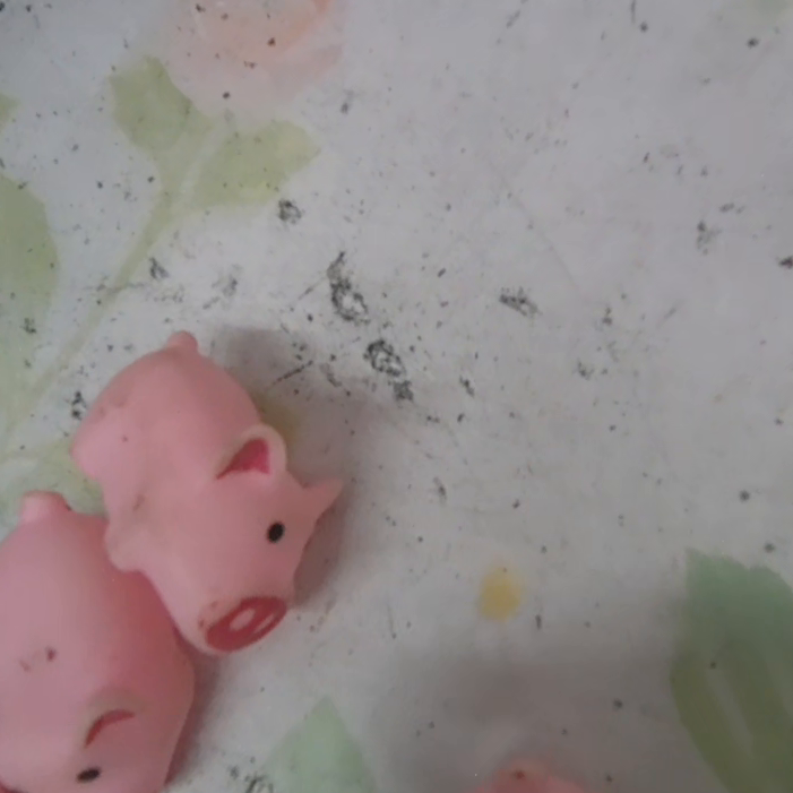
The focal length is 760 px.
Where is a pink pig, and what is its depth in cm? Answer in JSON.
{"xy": [207, 503], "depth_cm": 11.1}
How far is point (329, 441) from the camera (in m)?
0.141
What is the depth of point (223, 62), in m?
0.165
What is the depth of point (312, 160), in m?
0.155
